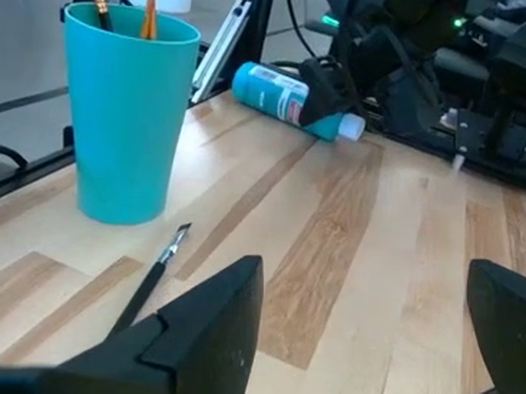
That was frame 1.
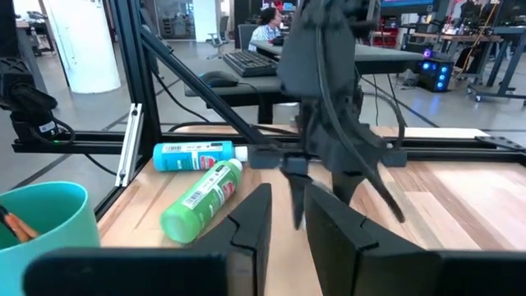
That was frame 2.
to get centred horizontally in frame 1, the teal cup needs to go right.
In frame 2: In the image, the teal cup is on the left.
